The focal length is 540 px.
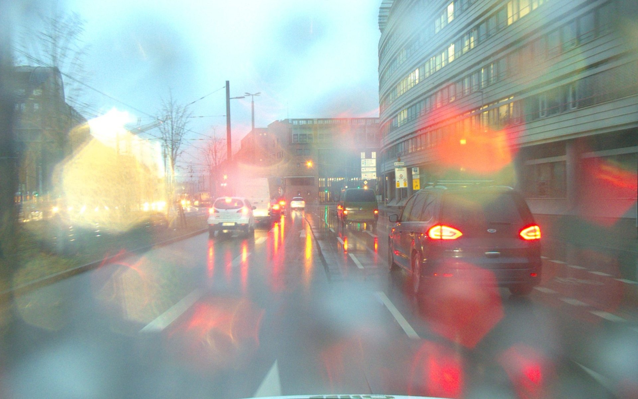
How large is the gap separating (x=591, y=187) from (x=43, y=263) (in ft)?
92.6

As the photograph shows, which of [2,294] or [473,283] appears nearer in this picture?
[473,283]

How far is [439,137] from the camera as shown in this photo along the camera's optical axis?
37320mm

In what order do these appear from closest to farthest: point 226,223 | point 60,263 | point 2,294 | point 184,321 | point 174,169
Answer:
point 184,321
point 2,294
point 60,263
point 226,223
point 174,169

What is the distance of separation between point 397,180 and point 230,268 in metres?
34.9

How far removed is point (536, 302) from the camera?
731cm

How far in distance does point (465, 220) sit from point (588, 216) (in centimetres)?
2482

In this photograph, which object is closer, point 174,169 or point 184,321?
point 184,321

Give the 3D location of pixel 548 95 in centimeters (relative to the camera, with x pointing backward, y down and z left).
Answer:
(-3514, -626, -1466)

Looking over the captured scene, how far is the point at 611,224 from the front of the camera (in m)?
23.7

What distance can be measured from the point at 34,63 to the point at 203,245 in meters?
10.4

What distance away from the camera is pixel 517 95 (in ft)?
117

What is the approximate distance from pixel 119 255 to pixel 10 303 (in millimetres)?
5390

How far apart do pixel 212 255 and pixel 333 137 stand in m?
58.7

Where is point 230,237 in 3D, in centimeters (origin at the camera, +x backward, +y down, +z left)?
(-2185, 162, 381)

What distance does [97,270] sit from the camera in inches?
440

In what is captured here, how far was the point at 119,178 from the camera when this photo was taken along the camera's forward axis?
2265 inches

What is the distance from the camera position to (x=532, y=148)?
1412 inches

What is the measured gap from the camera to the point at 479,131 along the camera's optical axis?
3668 cm

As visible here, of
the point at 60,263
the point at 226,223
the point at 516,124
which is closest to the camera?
the point at 60,263

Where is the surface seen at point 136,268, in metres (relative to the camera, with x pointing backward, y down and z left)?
(-11.79, 1.50, 4.13)

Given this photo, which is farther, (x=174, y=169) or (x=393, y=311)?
(x=174, y=169)

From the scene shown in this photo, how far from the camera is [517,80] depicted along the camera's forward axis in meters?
35.5
